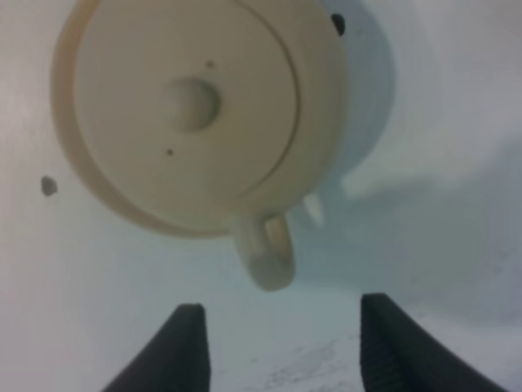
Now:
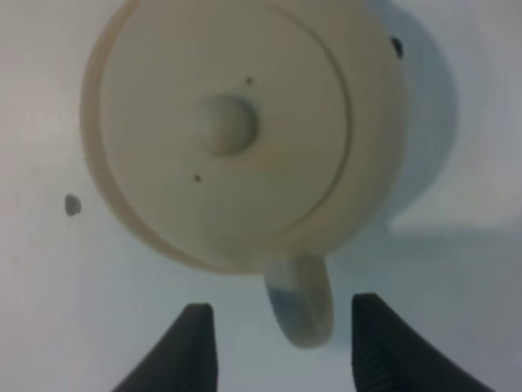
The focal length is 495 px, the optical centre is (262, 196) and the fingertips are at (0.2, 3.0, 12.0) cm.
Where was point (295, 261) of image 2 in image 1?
[259, 216]
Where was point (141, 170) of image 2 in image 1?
[117, 147]
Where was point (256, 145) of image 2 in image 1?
[219, 120]
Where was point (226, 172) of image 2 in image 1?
[196, 143]
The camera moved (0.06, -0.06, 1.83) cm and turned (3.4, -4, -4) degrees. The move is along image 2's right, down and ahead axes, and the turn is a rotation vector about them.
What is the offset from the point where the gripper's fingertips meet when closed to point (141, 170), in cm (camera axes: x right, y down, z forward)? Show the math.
Match in image 1: (117, 147)
Lens distortion: small
With the camera's turn undone = (117, 147) rotated by (-3.4, 4, 4) degrees = (157, 169)
Parallax in x = 157 - 141 = 16 px
Pixels from centre = 157 - 262 = -105 px
Depth = (focal length * move right - pixels from centre * move ahead) / parallax = (495 * 0.06 - (-105) * 1.83) / 16 = (29.7 - (-192.15)) / 16 = 221.85 / 16 = 13.9 cm
Right of the camera = (x - centre x) * depth / focal length = (141 - 262) * 13.9 / 495 = -3.4 cm
Down from the camera = (y - centre y) * depth / focal length = (170 - 196) * 13.9 / 495 = -0.7 cm
From the fingertips = (right, down, depth) - fingertips = (-3.4, -0.7, 13.9) - (0.2, 3.0, 12.0) = (-3.6, -3.7, 1.9) cm
Is that point where the fingertips would close? no
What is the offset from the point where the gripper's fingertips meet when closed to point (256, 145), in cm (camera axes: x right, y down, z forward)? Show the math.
Match in image 1: (219, 120)
Lens distortion: small
With the camera's turn undone = (219, 120) rotated by (-3.4, 4, 4) degrees = (258, 148)
Parallax in y = 148 - 145 = 3 px, too small to triangulate
Depth: about 12.5 cm
Right of the camera = (x - centre x) * depth / focal length = (256 - 262) * 12.5 / 495 = -0.2 cm
Down from the camera = (y - centre y) * depth / focal length = (145 - 196) * 12.5 / 495 = -1.3 cm
From the fingertips = (right, down, depth) - fingertips = (-0.2, -1.3, 12.5) - (0.2, 3.0, 12.0) = (-0.4, -4.3, 0.5) cm
Is that point where the fingertips would close? no
